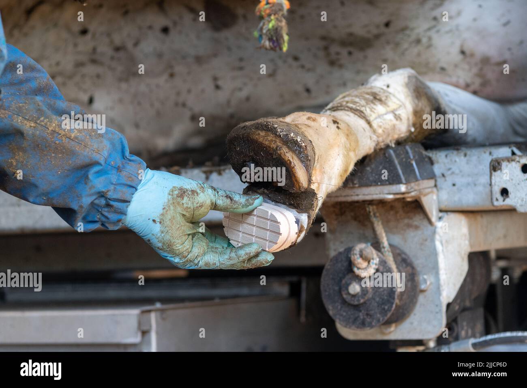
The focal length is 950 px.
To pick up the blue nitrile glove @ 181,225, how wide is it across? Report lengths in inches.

Looks like 3.9 in.

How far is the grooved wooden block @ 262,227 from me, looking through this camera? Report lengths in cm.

Maybe 114.7 cm.

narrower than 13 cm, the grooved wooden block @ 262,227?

yep

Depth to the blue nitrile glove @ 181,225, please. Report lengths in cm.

I'd say 111.3 cm.

